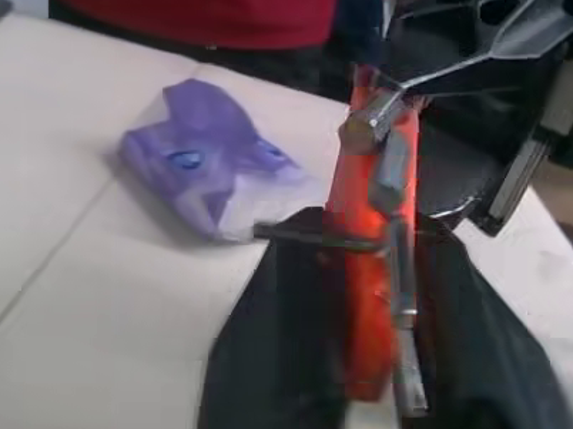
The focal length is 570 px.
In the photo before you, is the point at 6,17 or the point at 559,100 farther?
the point at 6,17

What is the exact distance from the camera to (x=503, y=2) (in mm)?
107

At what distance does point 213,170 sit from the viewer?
348 millimetres

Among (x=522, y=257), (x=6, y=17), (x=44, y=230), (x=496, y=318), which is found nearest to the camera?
(x=496, y=318)

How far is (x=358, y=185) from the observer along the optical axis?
76 millimetres

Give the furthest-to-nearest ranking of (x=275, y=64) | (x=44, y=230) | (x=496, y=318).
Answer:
(x=275, y=64), (x=44, y=230), (x=496, y=318)

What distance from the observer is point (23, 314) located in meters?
0.27

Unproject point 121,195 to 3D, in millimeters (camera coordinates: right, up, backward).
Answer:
(-106, 12, -365)

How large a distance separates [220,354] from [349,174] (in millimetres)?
30

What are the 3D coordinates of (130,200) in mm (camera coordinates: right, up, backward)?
(-100, 10, -364)

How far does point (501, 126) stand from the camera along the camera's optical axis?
0.15m

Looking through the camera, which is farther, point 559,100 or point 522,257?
point 522,257

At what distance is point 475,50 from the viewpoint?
0.305 feet

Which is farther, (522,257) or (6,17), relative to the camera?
(6,17)

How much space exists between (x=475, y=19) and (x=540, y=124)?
6.3 centimetres

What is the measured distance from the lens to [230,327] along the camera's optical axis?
0.07 metres

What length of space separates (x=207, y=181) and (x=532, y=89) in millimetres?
229

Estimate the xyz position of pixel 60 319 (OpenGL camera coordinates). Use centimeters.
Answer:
(-10.6, -4.9, -26.9)

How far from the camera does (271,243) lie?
77 millimetres

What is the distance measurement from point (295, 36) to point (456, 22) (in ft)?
2.20

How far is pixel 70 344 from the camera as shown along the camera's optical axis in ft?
0.85

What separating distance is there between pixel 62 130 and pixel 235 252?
0.17 m

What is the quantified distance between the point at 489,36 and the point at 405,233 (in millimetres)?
46
